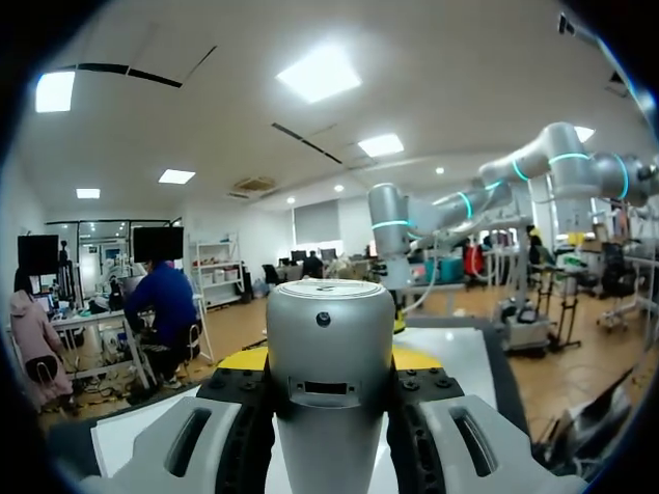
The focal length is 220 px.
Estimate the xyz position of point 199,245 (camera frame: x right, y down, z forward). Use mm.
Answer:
(-2868, -57, 4264)

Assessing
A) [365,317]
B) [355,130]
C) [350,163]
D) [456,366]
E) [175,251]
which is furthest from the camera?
[350,163]

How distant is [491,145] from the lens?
2.758 metres

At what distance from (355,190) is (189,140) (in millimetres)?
3886

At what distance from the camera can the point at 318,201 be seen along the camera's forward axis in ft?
19.032

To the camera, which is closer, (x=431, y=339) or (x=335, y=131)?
(x=431, y=339)

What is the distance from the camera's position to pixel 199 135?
217.7 cm

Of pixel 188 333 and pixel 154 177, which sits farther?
pixel 154 177

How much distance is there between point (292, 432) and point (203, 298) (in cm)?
509.0

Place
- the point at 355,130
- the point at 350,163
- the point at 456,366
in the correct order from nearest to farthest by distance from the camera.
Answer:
the point at 456,366, the point at 355,130, the point at 350,163

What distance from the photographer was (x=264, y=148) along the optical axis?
292.9 cm

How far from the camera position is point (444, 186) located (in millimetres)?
4583

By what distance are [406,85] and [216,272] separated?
4.868 metres

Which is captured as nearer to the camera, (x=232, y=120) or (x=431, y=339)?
(x=431, y=339)

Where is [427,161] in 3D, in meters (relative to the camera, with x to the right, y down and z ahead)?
(1.795, -1.606, 3.578)

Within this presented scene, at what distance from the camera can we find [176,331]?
117.2cm

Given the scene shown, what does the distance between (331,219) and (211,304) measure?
361.5 centimetres

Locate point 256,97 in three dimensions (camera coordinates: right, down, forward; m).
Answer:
(-0.741, -1.526, 1.762)

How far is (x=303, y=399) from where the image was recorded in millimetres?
68

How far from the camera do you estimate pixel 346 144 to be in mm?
3112

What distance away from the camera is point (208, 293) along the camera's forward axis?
4321 mm

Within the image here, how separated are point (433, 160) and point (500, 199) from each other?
3486 millimetres

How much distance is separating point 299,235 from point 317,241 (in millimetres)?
578
